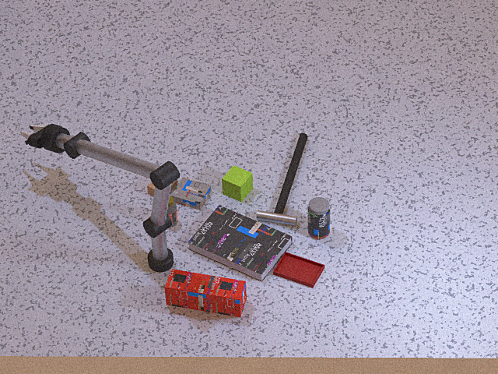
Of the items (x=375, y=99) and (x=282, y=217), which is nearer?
(x=282, y=217)

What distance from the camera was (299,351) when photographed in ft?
16.509

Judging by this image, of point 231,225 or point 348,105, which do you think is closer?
point 231,225

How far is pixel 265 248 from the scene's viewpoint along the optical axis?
524.4 cm

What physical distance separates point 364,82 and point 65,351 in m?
1.294

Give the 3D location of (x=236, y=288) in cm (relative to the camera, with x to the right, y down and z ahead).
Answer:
(-3.2, 26.6, 508.9)

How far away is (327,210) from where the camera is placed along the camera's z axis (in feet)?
17.176

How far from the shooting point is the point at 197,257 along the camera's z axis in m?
5.267

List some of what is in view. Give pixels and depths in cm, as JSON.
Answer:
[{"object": "block", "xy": [237, 183], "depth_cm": 537.0}, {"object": "box", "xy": [191, 193], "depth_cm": 539.8}]

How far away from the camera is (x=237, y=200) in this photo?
17.746 feet

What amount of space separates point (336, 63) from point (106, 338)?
1221 millimetres

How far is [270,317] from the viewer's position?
5113 millimetres

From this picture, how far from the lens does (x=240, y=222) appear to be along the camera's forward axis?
5312mm

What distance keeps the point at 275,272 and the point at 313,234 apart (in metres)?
0.166

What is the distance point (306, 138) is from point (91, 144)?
0.675 m

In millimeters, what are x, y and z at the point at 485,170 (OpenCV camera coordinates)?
(665, -47, 5465)

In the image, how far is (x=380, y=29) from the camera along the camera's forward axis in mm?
5890

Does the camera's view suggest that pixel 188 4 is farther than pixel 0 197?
Yes
